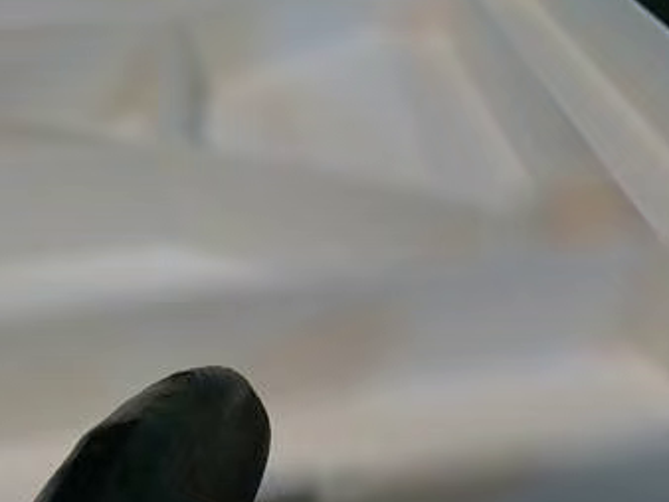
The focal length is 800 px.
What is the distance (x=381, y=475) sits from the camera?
0.405 ft

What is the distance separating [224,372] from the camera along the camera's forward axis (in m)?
0.101

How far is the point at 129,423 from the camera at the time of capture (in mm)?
82

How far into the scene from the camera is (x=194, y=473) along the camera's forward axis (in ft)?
0.269

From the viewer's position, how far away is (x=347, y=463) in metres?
0.124

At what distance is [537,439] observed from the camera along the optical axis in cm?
12.6
